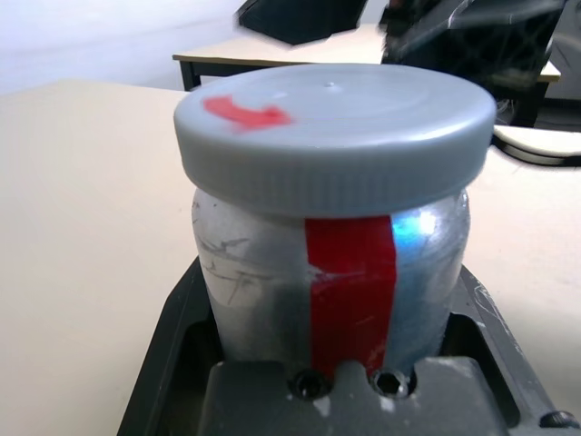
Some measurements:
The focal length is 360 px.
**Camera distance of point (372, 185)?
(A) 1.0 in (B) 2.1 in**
(B) 2.1 in

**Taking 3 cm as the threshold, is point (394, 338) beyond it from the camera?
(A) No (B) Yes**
(B) Yes

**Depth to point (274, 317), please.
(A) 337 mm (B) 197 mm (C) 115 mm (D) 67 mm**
(D) 67 mm

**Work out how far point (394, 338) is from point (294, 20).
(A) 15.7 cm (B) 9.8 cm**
(A) 15.7 cm

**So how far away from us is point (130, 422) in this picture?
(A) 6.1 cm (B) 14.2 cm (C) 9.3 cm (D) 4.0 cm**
(A) 6.1 cm

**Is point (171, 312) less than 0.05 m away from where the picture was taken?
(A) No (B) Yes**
(A) No

